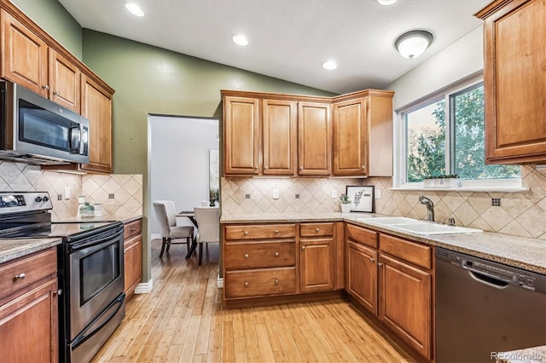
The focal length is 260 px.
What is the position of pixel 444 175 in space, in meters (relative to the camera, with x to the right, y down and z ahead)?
(1.54, -0.06, 2.31)

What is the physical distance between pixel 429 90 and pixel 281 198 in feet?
6.44

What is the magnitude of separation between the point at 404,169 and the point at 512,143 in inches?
60.1

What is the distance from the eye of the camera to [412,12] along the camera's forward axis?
191 centimetres

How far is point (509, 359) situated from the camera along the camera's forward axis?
518mm

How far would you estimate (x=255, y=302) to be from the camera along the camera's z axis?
8.79 feet

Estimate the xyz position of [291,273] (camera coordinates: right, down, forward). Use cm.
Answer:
(19, 96, 269)

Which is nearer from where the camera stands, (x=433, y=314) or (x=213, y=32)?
(x=433, y=314)

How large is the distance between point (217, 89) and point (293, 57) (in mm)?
1027

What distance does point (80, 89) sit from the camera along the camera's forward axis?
2406 mm

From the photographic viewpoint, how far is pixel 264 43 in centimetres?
261

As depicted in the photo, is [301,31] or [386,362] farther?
[301,31]

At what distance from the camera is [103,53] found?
2988 mm

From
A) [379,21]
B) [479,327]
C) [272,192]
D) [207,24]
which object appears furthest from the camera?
[272,192]

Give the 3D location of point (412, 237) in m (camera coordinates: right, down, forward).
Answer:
(0.96, 0.39, 1.78)

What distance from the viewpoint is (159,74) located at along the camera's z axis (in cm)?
311

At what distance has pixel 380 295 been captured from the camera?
216 centimetres

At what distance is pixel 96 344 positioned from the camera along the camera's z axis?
6.19 ft

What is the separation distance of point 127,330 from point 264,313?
48.0 inches

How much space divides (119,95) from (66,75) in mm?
797

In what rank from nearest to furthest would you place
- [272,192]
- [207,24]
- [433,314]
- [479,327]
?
[479,327] < [433,314] < [207,24] < [272,192]

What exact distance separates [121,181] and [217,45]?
6.27 ft
